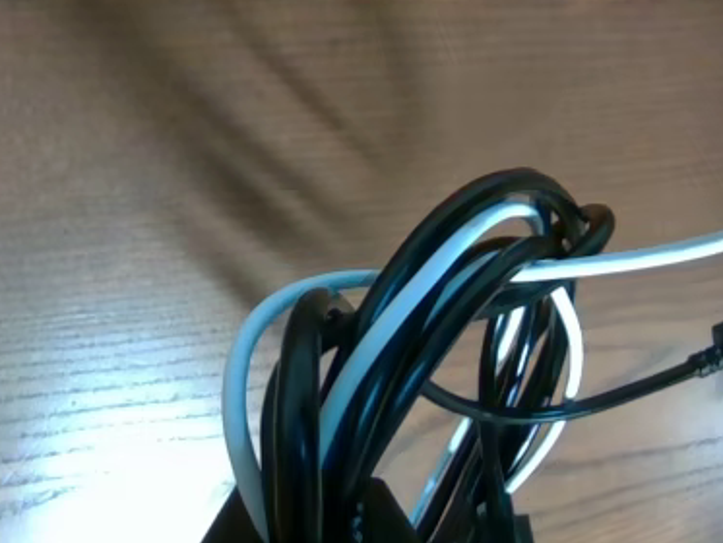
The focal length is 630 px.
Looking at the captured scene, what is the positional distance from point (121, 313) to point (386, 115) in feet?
0.45

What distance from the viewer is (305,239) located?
26.4 cm

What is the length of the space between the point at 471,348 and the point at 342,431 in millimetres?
225

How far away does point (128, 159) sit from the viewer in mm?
232

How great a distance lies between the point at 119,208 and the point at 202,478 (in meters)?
0.12

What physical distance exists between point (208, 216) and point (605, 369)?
22.5cm

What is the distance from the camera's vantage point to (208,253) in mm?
249

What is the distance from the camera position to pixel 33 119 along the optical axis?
0.710ft

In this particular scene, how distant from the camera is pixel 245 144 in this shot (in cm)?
24.8

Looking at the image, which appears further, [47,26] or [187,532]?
[187,532]

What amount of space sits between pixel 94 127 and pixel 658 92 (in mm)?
267

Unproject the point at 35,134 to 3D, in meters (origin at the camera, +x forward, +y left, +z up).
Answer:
(0.218, 0.116, 0.049)

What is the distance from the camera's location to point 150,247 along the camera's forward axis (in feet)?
0.79

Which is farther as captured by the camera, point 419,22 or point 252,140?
point 419,22

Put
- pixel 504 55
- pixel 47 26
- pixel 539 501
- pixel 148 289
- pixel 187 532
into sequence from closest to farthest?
pixel 47 26, pixel 148 289, pixel 187 532, pixel 504 55, pixel 539 501

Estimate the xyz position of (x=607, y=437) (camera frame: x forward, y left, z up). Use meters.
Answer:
(0.351, -0.134, -0.091)

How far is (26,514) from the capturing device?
23.6cm

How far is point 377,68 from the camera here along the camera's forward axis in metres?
0.27

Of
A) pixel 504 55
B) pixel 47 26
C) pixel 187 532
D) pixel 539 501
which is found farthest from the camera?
pixel 539 501

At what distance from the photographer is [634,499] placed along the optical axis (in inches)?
14.49

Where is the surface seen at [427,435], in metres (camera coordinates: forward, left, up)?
(0.303, -0.031, -0.079)

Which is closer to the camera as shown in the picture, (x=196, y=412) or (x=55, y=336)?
(x=55, y=336)

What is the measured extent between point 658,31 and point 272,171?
206 millimetres
